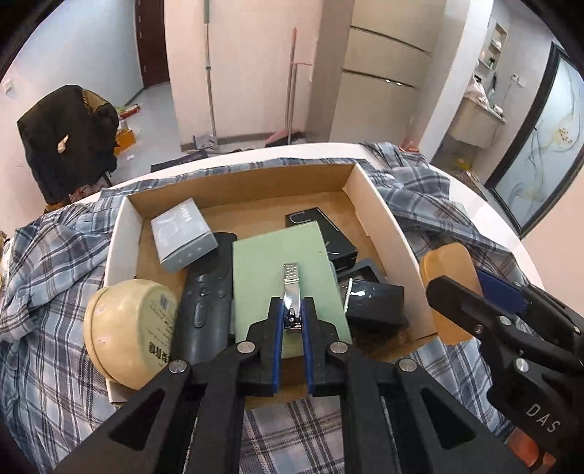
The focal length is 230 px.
the cardboard box at x=383, y=226 / the grey carton at x=180, y=233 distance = 174 millimeters.
closer one (the orange case at x=443, y=263, the cardboard box at x=383, y=226) = The orange case.
the black remote at x=204, y=303 compared to the grey carton at x=180, y=233, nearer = The black remote.
camera-nearest of the round cream tin at x=127, y=325 and the spot at pixel x=350, y=203 = The round cream tin at x=127, y=325.
